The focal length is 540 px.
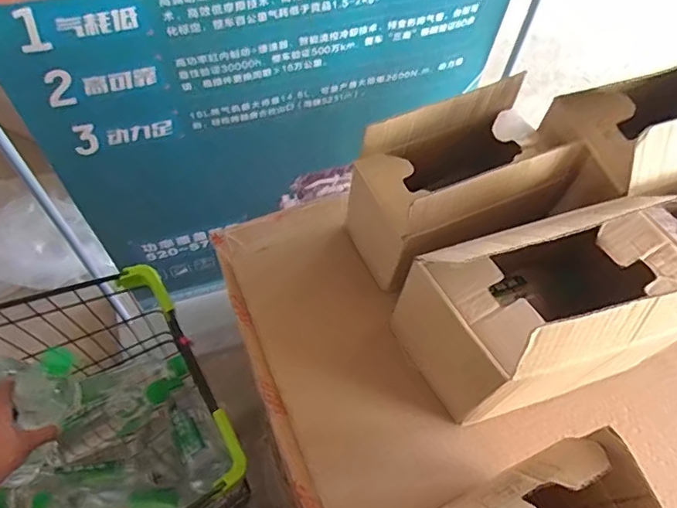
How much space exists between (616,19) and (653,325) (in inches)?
75.04

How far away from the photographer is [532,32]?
2.005 meters

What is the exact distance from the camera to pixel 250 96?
0.883m

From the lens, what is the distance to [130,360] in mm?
880

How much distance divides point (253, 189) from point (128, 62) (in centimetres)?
37.6

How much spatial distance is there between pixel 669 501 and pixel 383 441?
0.291 meters

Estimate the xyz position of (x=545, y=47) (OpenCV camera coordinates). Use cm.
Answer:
(76.6, -76.5, 201.7)

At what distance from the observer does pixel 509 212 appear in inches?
22.26

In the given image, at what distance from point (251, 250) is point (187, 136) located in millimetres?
369

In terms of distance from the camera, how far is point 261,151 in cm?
100.6

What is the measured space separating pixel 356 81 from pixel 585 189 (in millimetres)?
475

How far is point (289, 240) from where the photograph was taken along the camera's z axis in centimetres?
65.4

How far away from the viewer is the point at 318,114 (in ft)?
3.167

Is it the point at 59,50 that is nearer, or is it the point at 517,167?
the point at 517,167

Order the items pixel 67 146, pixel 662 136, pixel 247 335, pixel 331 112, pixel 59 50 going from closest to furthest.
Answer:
pixel 662 136, pixel 247 335, pixel 59 50, pixel 67 146, pixel 331 112

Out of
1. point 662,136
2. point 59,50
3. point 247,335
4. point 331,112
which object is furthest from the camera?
point 331,112

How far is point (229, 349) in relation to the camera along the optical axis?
54.20 inches

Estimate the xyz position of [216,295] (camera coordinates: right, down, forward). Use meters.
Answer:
(-0.313, 0.107, 1.375)

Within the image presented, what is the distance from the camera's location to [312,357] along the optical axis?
0.596 meters

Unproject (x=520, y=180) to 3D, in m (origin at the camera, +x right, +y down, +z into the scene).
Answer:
(0.174, -0.070, 0.520)

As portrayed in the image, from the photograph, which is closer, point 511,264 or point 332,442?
point 332,442

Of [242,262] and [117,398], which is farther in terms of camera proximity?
[117,398]

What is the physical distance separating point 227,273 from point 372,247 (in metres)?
0.176
